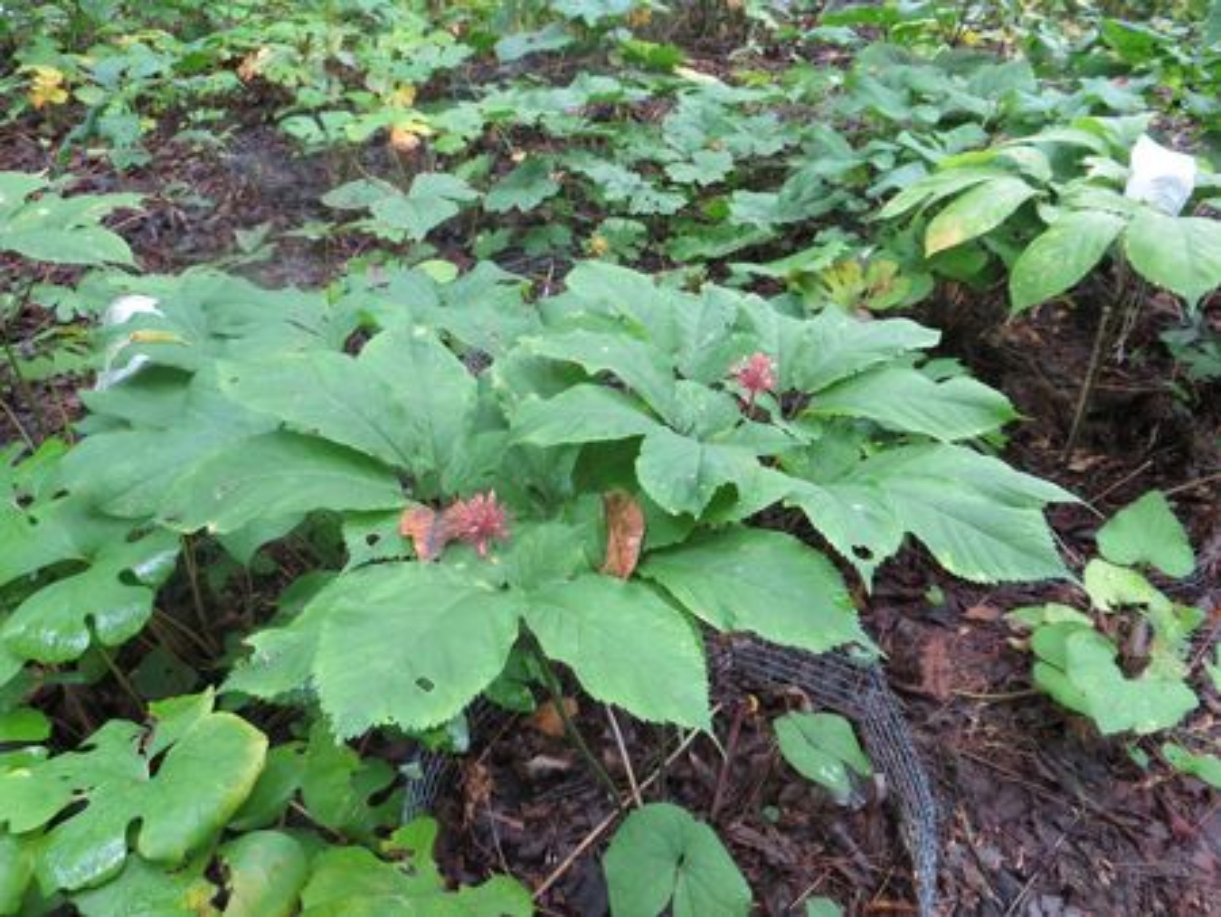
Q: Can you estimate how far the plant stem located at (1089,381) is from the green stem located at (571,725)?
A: A string stretched from the green stem located at (571,725) to the plant stem located at (1089,381) would measure 619 mm.
